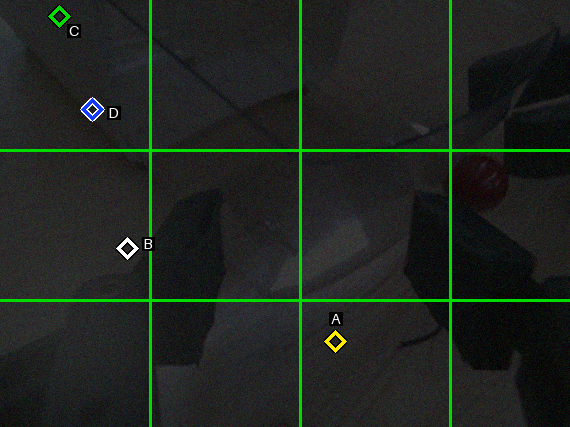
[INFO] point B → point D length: 6.4 cm
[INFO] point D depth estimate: 16.3 cm
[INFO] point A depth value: 13.6 cm
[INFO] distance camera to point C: 14.0 cm
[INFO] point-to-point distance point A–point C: 15.5 cm
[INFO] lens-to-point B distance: 14.6 cm
